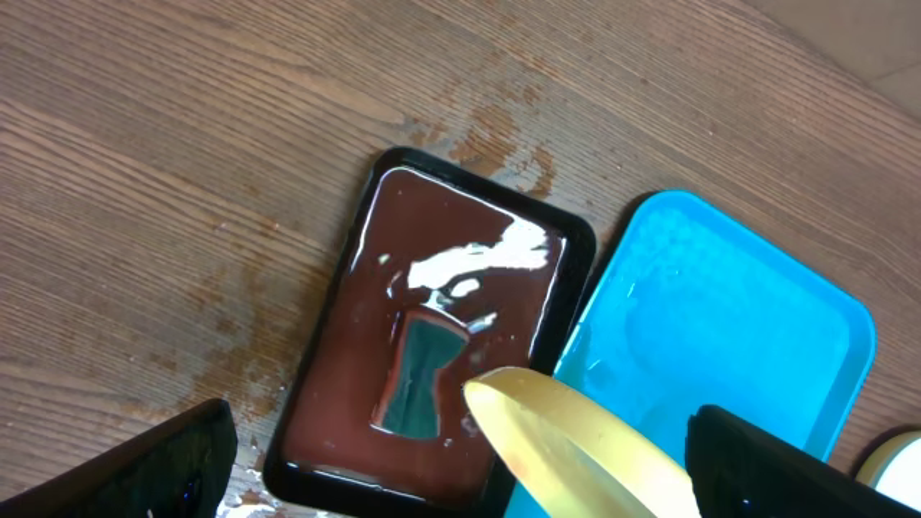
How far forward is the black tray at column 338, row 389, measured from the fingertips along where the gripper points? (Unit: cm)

The fingertips would come level with the black tray at column 338, row 389 after a forward move of 21.6 centimeters.

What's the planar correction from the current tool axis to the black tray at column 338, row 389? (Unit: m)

The alignment correction needed for the black tray at column 338, row 389 in the end effector's frame is 0.099 meters to the left and 0.182 meters down.

